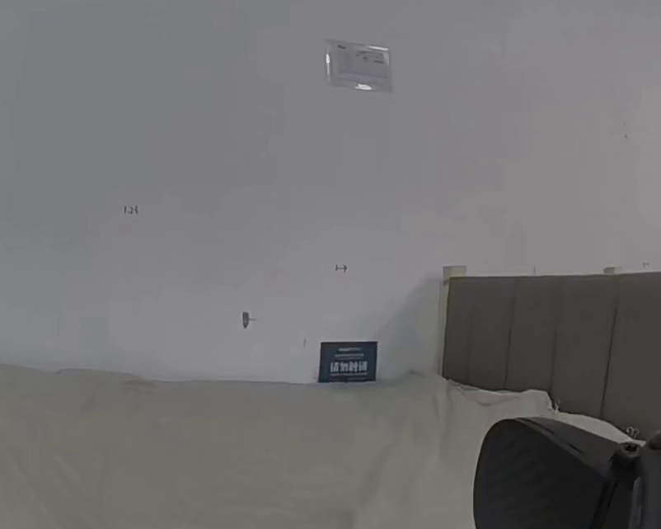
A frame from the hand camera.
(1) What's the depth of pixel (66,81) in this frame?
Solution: 4 ft
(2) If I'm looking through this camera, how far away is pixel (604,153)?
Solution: 6 ft
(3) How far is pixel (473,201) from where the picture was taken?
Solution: 5 ft
